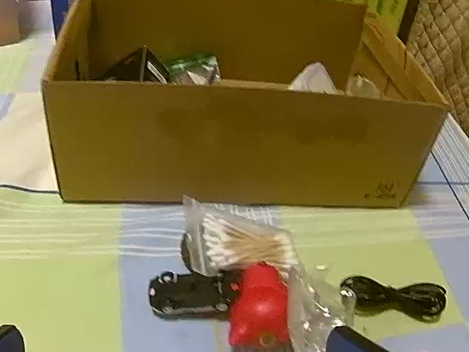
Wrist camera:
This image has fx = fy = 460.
Q: Copying the photo's arrangement of the red toy at (x=258, y=312) and the black toy car at (x=186, y=294) onto a shelf, which side would the black toy car at (x=186, y=294) occupy, right or left?
A: Left.
Q: When carrying the open cardboard box at (x=239, y=149) past obstacles, does the arm need more clearance than with the red toy at (x=258, y=312)?
A: Yes.
Q: If a cloth were dragged sideways across the view toward the right, which would be the final one it met, the black toy car at (x=186, y=294) or the red toy at (x=258, y=312)?
A: The red toy.
Q: If a label said the red toy at (x=258, y=312) is shorter than the open cardboard box at (x=239, y=149), would the label be inaccurate?
A: No.
